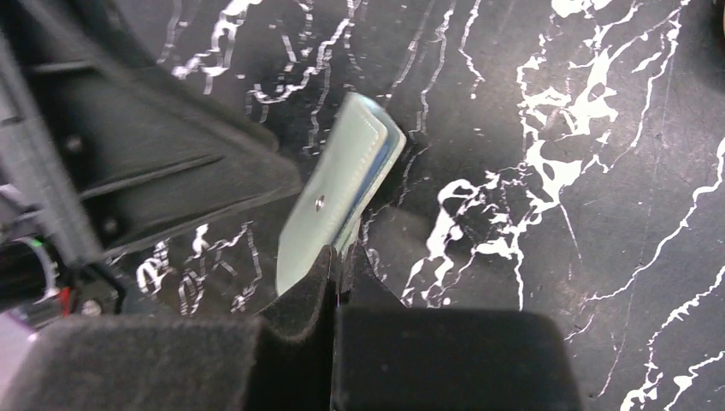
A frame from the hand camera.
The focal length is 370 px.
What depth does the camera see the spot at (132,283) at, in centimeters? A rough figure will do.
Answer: 33 centimeters
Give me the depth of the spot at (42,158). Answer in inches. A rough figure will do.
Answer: 4 inches
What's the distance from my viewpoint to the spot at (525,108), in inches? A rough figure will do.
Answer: 8 inches
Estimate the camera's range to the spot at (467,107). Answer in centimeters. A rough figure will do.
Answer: 20 centimeters
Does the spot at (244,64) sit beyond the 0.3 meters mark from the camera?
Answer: No
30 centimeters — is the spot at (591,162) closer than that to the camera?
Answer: Yes
